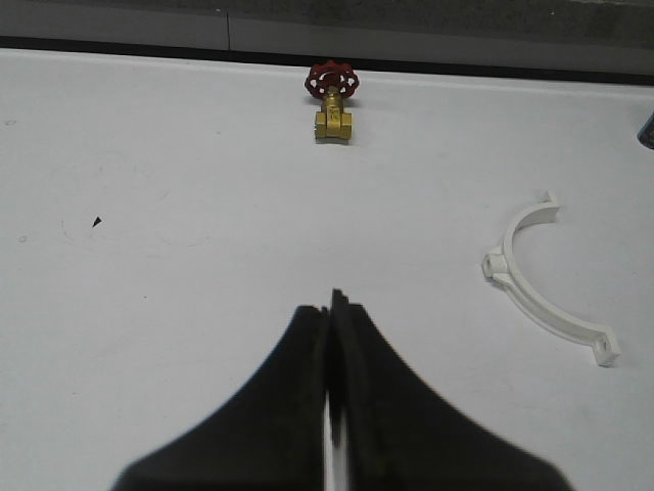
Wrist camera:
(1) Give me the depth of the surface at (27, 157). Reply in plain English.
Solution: Somewhere near 0.429 meters.
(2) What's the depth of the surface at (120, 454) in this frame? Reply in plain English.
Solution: It's roughly 0.287 meters from the lens.
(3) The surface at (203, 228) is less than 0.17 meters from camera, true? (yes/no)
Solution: no
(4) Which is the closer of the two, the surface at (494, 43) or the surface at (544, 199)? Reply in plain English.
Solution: The surface at (544, 199) is closer to the camera.
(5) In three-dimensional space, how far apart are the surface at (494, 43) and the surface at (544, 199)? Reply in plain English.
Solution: Looks like 0.197 meters.
